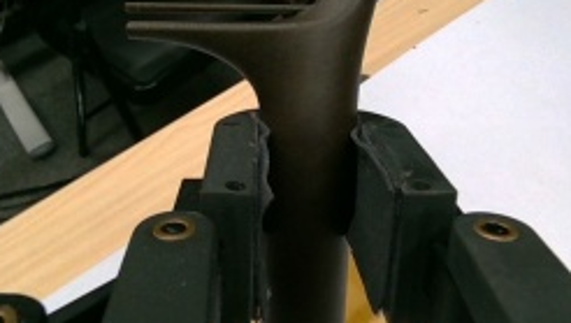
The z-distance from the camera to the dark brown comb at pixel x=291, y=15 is 9 cm.
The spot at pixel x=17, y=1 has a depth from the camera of 166 cm.
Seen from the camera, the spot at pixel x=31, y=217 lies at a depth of 38 cm.
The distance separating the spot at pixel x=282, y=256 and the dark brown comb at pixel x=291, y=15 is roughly 5 cm.
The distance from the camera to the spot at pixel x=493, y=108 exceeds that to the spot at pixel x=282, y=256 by 28 cm.
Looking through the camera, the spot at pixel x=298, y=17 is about 9 cm away.
